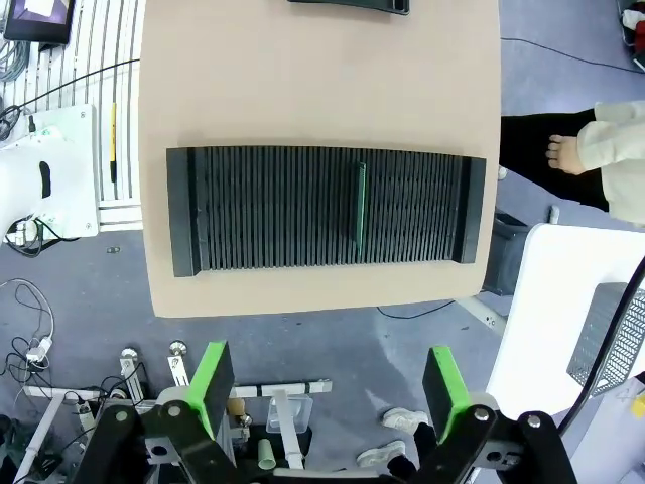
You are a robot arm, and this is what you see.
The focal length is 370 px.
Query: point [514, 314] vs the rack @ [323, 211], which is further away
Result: point [514, 314]
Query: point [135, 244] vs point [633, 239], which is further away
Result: point [135, 244]
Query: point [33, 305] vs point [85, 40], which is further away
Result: point [33, 305]
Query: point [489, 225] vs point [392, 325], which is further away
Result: point [392, 325]
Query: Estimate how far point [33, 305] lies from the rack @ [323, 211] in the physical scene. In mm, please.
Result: 1619 mm
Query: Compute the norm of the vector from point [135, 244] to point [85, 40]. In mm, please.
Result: 1007 mm
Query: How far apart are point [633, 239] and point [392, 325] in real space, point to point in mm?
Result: 1193 mm
